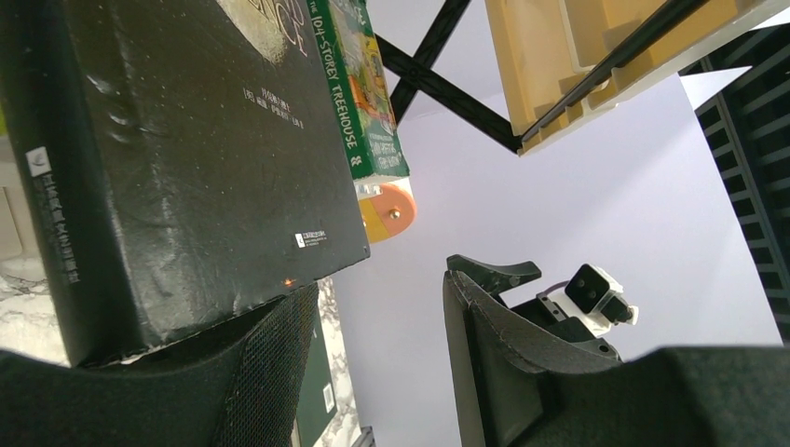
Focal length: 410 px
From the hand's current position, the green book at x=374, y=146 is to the left.
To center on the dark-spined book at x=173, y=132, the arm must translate left.
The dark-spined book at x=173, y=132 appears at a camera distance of 85 mm.
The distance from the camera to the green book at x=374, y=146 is 312 mm.
